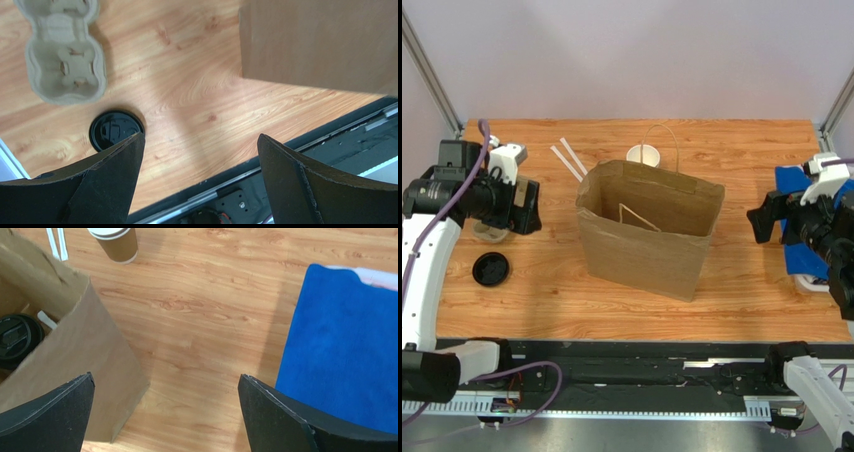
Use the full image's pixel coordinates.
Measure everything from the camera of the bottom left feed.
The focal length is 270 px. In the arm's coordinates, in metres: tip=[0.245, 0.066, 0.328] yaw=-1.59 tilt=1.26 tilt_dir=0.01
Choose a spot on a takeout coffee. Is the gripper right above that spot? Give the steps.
Takeout coffee: at (13, 340)
Where the gripper would land: (185, 430)
Gap right in the picture ~ -0.246 m
Gap up in the picture ~ 0.117 m
Picture right, in the arm's axes = (cos(yaw), sin(yaw)) = (cos(-1.59), sin(-1.59)) = (-0.019, -1.000)
Picture up, in the arm's axes = (-sin(yaw), cos(yaw)) = (1.000, -0.019)
Move = gap right * picture right + gap up * picture up = -0.246 * (-0.019, -1.000) + 0.117 * (1.000, -0.019) = (0.122, 0.244) m
Target = tip + move = (0.245, 0.066) + (0.122, 0.244) = (0.367, 0.310) m
Distance to move = sqrt(0.122**2 + 0.244**2) = 0.273 m
Lined up (within 0.02 m)? 0.273 >= 0.02, so no
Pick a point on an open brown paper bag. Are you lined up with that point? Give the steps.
Open brown paper bag: at (97, 351)
Where the gripper would land: (185, 430)
Gap right in the picture ~ -0.069 m
Gap up in the picture ~ 0.048 m
Picture right, in the arm's axes = (cos(yaw), sin(yaw)) = (cos(-1.59), sin(-1.59)) = (-0.019, -1.000)
Picture up, in the arm's axes = (-sin(yaw), cos(yaw)) = (1.000, -0.019)
Move = gap right * picture right + gap up * picture up = -0.069 * (-0.019, -1.000) + 0.048 * (1.000, -0.019) = (0.049, 0.068) m
Target = tip + move = (0.245, 0.066) + (0.049, 0.068) = (0.294, 0.134) m
Distance to move = sqrt(0.049**2 + 0.068**2) = 0.084 m
Lined up (within 0.02 m)? 0.084 >= 0.02, so no
